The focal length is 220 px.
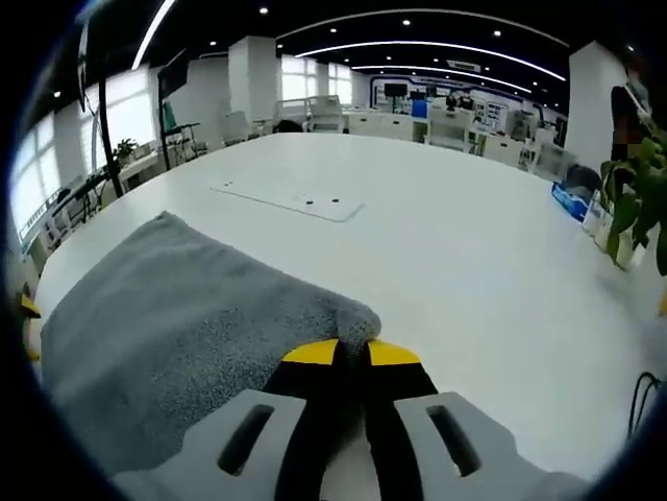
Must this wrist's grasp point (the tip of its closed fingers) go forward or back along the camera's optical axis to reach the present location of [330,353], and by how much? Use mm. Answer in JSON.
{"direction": "back", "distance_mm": 37}

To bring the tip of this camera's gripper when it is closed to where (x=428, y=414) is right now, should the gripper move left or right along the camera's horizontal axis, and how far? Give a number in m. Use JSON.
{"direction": "right", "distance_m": 0.017}

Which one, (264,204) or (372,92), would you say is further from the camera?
(372,92)

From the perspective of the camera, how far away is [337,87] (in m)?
5.340

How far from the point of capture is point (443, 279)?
0.168m

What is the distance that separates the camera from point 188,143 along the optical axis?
5.608 feet

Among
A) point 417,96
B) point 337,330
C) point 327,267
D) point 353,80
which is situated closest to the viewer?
point 337,330

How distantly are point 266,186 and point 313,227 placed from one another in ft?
0.533

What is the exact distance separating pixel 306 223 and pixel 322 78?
682.1cm

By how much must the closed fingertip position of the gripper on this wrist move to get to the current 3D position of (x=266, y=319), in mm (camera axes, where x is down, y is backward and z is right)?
(-7, -2, -62)

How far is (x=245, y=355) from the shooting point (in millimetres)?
108

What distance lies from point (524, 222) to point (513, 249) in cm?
10.1

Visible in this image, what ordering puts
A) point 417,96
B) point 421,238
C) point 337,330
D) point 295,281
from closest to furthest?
point 337,330, point 295,281, point 421,238, point 417,96

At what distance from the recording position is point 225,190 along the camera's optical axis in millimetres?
336

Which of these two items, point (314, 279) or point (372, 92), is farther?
point (372, 92)

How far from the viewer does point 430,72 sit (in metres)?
4.601

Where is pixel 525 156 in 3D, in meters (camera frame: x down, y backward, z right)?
(-0.893, -1.557, 1.841)

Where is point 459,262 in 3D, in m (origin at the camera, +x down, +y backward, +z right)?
(0.017, -0.183, 0.104)

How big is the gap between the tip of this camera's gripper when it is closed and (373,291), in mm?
39

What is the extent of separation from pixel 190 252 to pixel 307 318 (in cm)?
15.2

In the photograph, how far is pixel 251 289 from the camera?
15.0cm

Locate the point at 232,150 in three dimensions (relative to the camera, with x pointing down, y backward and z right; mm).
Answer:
(-330, -664, -399)

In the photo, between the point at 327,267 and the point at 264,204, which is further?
the point at 264,204

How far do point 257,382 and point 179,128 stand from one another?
1997mm

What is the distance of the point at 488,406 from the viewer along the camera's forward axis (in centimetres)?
8.0

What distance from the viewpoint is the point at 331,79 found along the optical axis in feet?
17.174

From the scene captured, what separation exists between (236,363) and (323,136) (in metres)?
0.810
